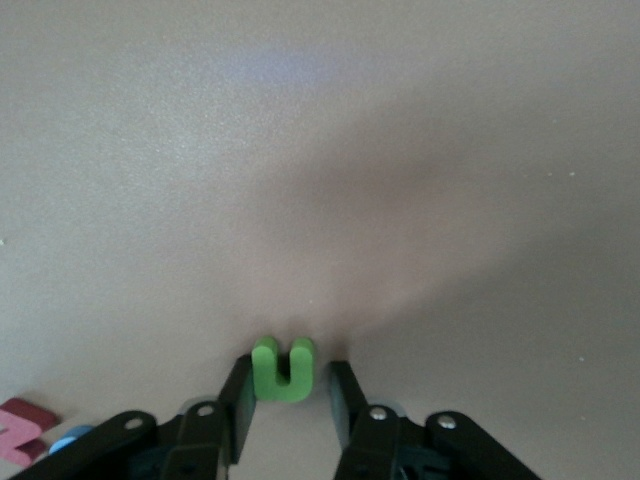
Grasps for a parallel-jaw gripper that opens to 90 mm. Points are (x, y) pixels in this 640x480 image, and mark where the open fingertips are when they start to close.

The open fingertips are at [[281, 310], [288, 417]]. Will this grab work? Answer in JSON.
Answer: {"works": true}

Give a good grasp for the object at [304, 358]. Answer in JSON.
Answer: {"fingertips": [[228, 364], [344, 367]]}

